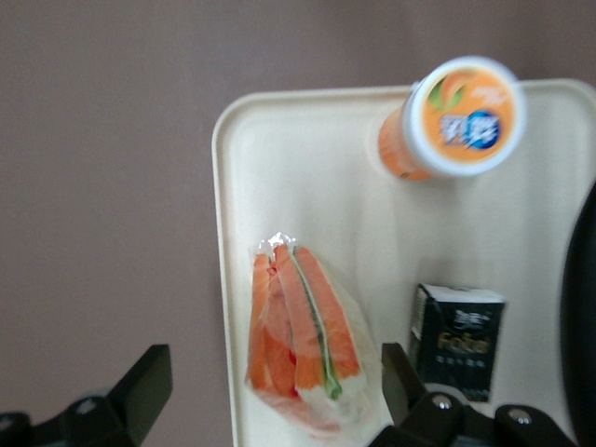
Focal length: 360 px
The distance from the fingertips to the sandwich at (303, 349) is 0.017 m.
